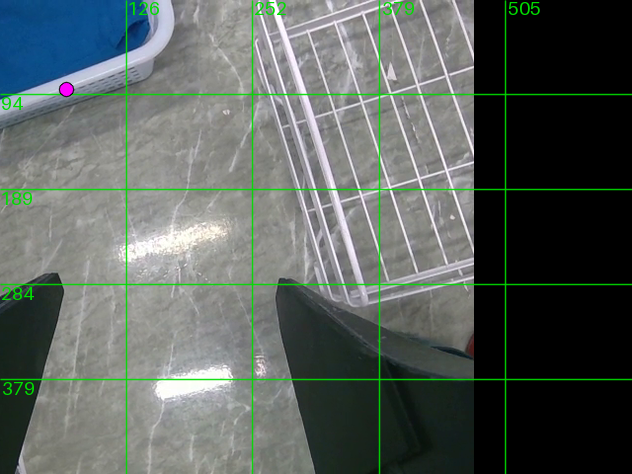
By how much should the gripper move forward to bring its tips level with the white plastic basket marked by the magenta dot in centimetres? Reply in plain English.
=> Approx. 23.6 cm.
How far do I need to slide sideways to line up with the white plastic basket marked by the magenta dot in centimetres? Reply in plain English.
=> It's 10.0 cm to the left.
